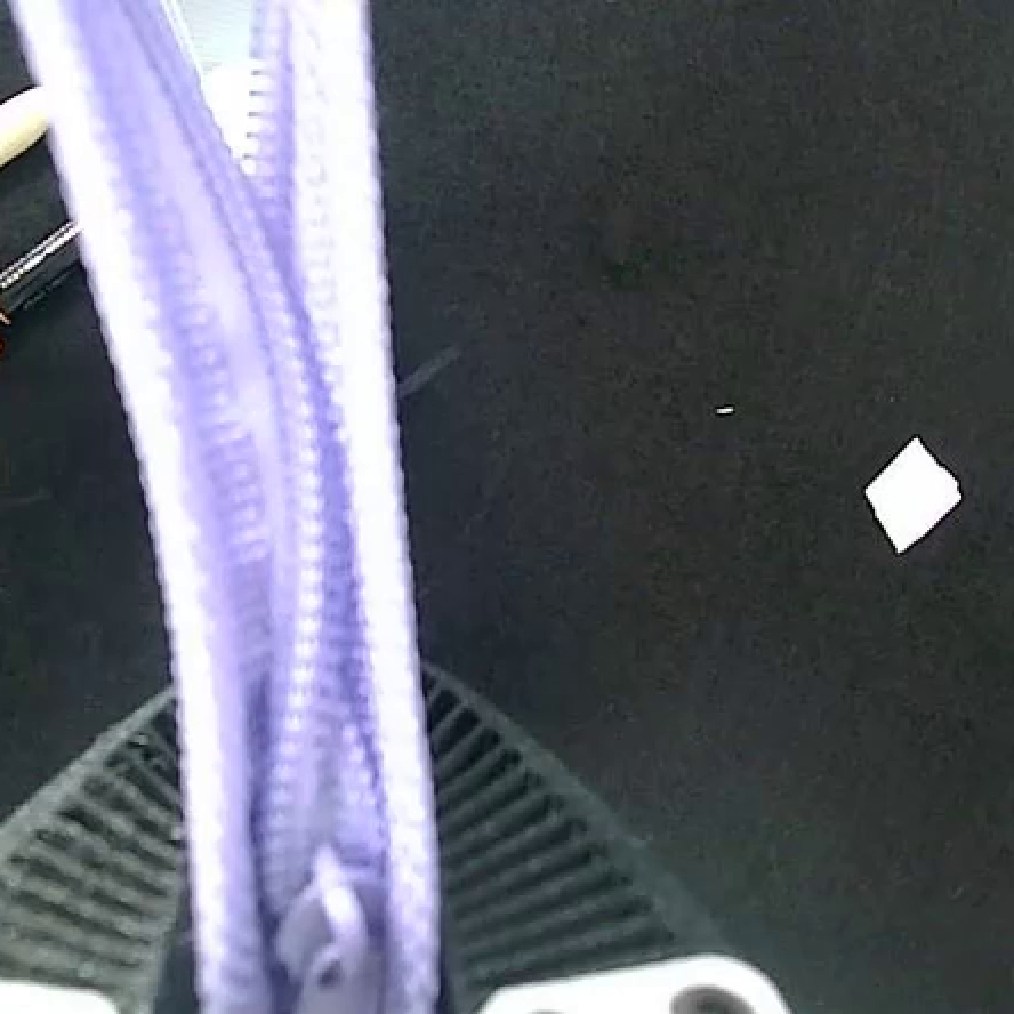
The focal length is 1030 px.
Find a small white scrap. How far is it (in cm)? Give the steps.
Position in the image: (914, 492)
Edges: (879, 527), (942, 464)
Span in pixels = sqrt((942 - 879)^2 + (527 - 464)^2) = 89 px
Physical span ≈ 2.4 cm
Depth = focal length * physical span / span in pixels = 1030 * 2.4 / 89 = 27.8 cm
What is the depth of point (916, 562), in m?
0.276
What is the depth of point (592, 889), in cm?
9.2
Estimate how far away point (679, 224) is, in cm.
26.9
